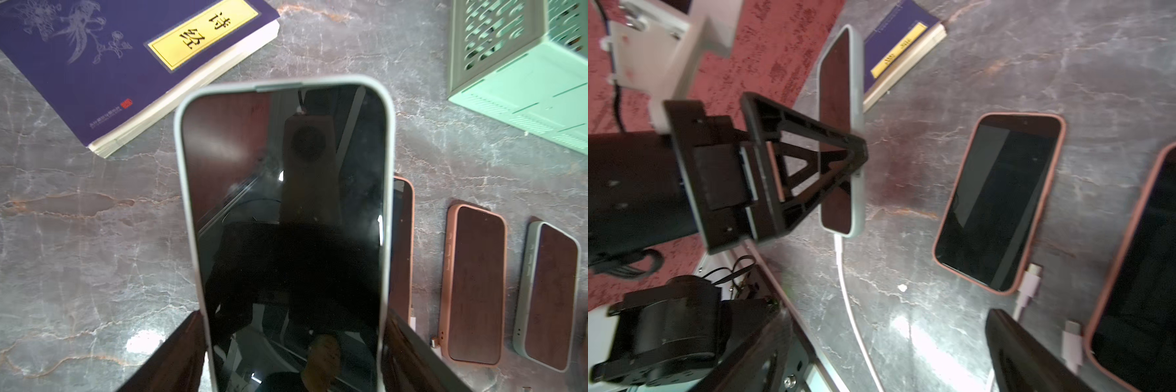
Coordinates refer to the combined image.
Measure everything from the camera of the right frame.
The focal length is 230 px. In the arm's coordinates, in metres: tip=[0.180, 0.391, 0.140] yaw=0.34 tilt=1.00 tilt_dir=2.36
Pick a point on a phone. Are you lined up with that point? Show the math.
Phone: pixel (842, 87)
Going straight down, the gripper lands at: (969, 311)
Offset right in the image ≈ -0.047 m
Offset up in the image ≈ 0.159 m
Image right, in the arm's axes = (cos(yaw), sin(yaw)) = (cos(0.34), sin(0.34)) = (0.943, 0.333)
Image up, in the arm's axes = (-sin(yaw), cos(yaw)) = (-0.333, 0.943)
Move = offset right × image right + offset up × image up = -0.047 × (0.943, 0.333) + 0.159 × (-0.333, 0.943) = (-0.097, 0.134) m
Target = tip + move = (0.180, 0.391) + (-0.097, 0.134) = (0.083, 0.525) m
Distance to move = √((-0.097)² + 0.134²) = 0.165 m
Lined up (within 0.02 m)? 0.165 ≥ 0.02, so no
